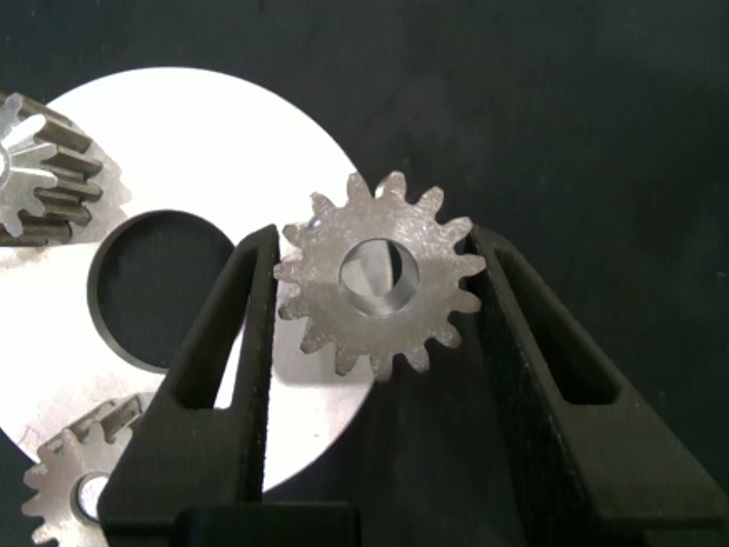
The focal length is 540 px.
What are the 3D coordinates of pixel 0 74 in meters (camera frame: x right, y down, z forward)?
(-0.118, -0.065, 0.165)

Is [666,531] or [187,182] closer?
[666,531]

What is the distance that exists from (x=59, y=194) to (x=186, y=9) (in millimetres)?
72

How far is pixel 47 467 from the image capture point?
139 millimetres

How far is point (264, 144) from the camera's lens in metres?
0.160

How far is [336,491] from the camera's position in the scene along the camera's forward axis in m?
0.177

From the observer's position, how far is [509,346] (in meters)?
0.093

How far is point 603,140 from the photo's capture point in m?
0.175

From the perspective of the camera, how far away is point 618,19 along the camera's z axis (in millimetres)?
174

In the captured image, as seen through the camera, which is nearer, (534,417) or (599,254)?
(534,417)

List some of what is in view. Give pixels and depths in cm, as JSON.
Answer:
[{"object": "disc", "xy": [212, 134], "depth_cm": 16.0}]

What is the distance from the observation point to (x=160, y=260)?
17.0 cm

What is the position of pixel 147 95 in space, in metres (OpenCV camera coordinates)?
(-0.065, -0.053, 0.156)

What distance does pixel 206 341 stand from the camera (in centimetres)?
8.8

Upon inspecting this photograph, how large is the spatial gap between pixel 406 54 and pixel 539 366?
0.120 metres

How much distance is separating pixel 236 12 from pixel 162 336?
106 mm

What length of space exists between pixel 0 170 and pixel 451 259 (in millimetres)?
117

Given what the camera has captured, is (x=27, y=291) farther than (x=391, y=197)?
Yes
